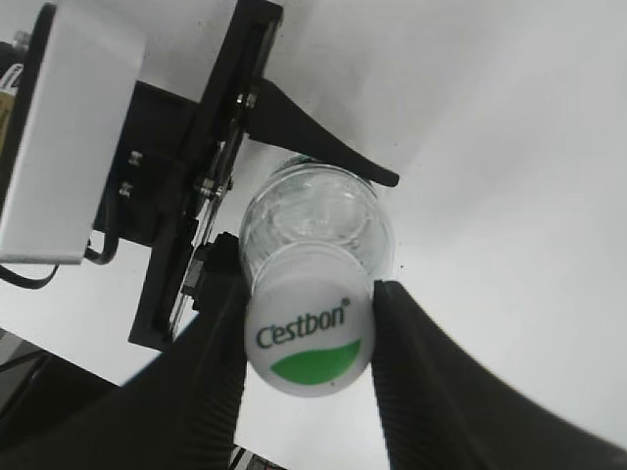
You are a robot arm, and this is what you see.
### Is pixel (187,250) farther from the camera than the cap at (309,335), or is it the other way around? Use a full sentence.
Out of pixel (187,250) and the cap at (309,335), the one further from the camera is pixel (187,250).

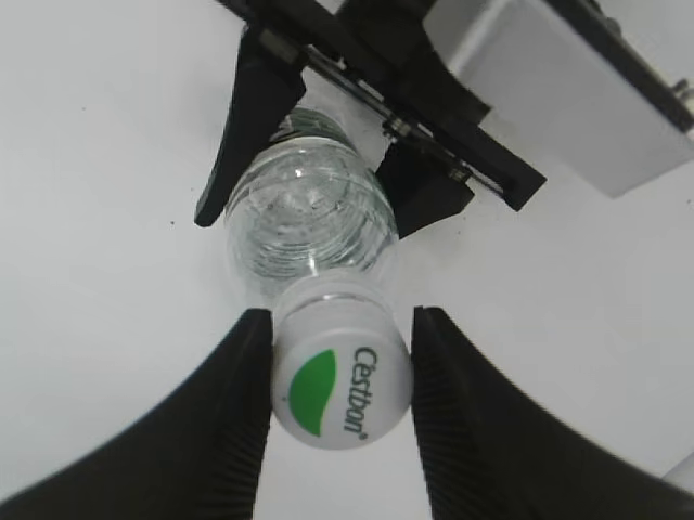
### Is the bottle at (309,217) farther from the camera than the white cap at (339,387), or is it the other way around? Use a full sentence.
Out of the bottle at (309,217) and the white cap at (339,387), the one further from the camera is the bottle.

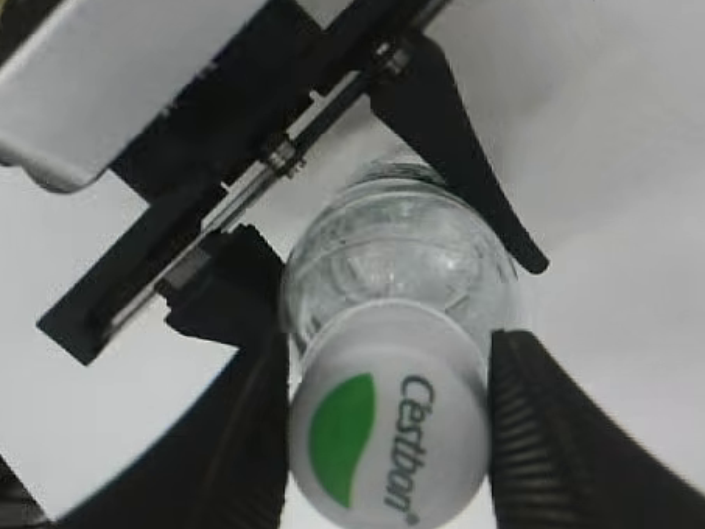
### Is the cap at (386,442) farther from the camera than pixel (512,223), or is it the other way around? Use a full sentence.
Out of the cap at (386,442) and pixel (512,223), the one further from the camera is pixel (512,223).

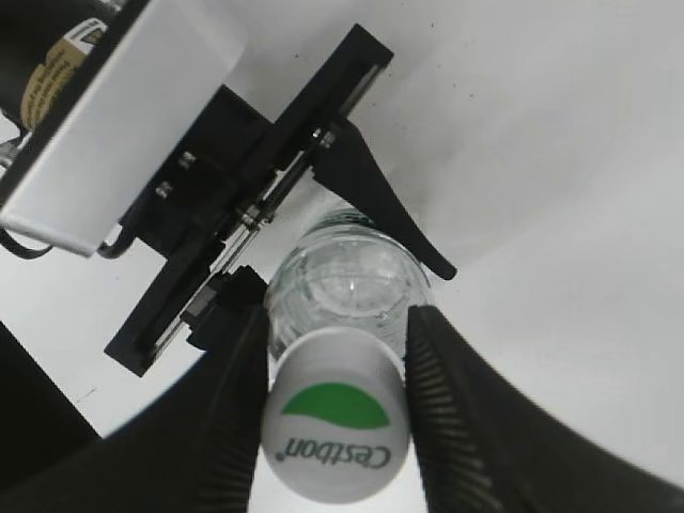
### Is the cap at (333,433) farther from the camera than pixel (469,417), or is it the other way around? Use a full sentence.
Out of the cap at (333,433) and pixel (469,417), the one further from the camera is the cap at (333,433).

